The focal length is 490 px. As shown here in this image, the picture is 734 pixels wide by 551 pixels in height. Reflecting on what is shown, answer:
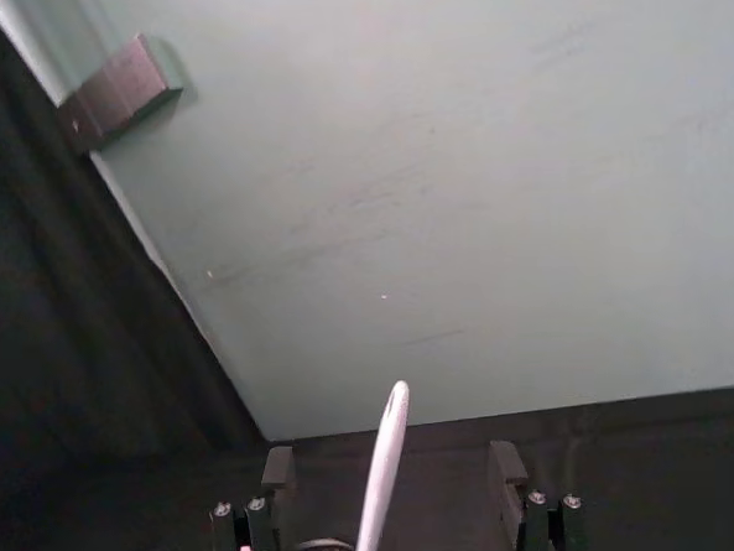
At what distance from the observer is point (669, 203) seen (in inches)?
24.32

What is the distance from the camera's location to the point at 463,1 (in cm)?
60.5

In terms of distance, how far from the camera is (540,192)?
0.66 metres

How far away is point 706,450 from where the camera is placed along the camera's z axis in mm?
328

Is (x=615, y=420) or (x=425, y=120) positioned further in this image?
(x=425, y=120)

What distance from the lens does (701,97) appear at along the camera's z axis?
565 mm

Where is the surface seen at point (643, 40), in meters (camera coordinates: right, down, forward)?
(0.316, -0.270, 0.562)

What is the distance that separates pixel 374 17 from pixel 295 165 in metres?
0.24

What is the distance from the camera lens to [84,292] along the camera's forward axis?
89.9 cm

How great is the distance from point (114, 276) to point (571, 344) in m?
0.82

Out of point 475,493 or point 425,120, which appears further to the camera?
point 425,120

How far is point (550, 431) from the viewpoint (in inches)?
15.66

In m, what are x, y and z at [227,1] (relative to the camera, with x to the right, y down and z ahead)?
(-0.204, -0.399, 0.705)

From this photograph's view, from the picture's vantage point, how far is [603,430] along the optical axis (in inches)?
14.83

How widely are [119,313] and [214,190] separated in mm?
318

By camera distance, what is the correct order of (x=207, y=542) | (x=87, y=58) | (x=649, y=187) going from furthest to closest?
(x=87, y=58)
(x=649, y=187)
(x=207, y=542)

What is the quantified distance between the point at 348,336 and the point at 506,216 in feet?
1.15

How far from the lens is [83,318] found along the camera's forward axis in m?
0.90

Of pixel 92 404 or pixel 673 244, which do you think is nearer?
pixel 673 244

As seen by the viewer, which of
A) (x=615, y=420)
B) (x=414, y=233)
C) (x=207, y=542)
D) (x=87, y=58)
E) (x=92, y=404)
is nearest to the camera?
(x=615, y=420)

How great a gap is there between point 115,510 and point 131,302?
0.44m

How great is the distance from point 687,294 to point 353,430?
0.62 metres

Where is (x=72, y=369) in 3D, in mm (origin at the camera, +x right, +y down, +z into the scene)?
(-544, 174, 883)
